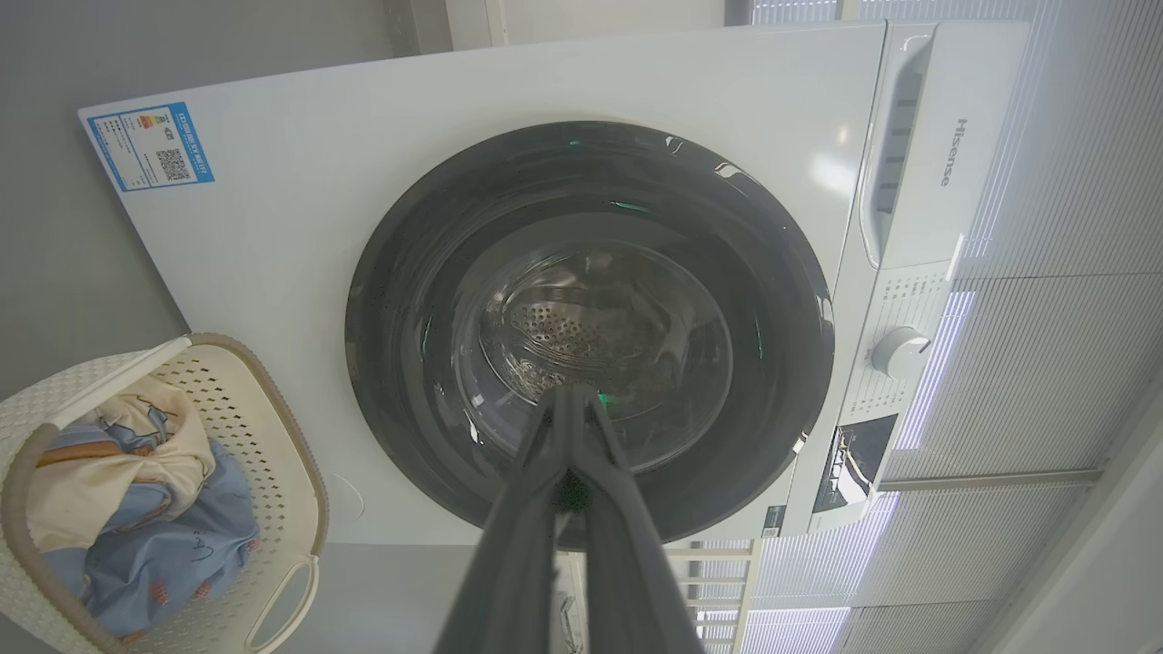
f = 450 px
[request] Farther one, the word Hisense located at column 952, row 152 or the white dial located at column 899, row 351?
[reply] the white dial
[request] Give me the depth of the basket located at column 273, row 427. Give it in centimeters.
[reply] 46.0cm
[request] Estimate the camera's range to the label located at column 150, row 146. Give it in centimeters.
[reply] 37.8cm
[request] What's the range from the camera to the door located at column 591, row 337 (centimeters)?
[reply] 49.0cm
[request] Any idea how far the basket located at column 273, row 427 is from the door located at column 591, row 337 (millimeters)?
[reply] 345mm
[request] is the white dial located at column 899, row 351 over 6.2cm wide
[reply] no
